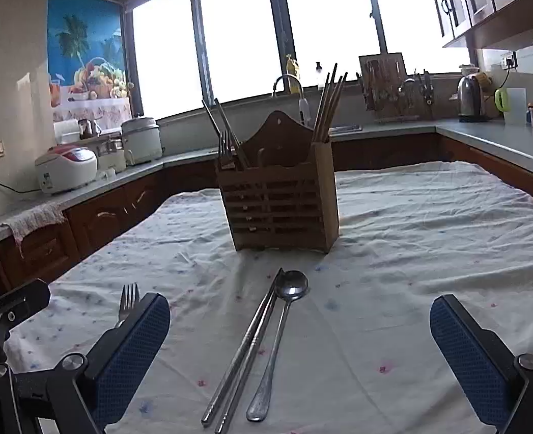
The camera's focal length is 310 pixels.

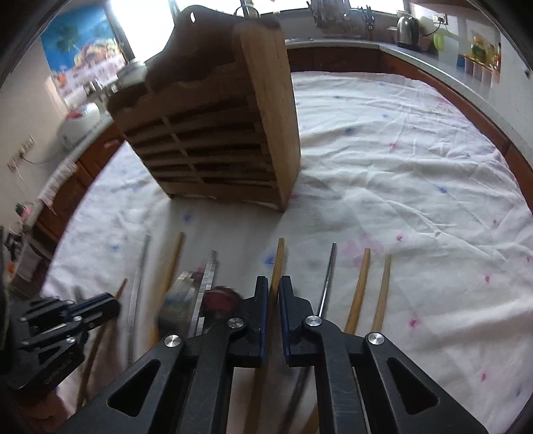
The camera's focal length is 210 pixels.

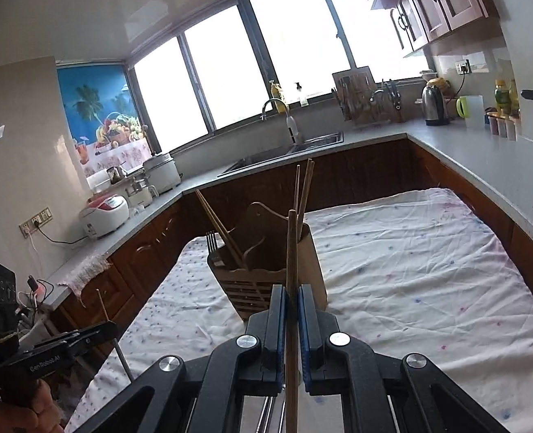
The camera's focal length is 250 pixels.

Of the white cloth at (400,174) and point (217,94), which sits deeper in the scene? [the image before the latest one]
the white cloth at (400,174)
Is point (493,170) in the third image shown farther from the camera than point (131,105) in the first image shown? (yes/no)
no
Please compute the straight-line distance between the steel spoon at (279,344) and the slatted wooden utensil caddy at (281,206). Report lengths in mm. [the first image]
198 mm
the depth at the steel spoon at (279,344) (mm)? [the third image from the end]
249 mm
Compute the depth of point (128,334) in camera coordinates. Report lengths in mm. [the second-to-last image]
128 mm
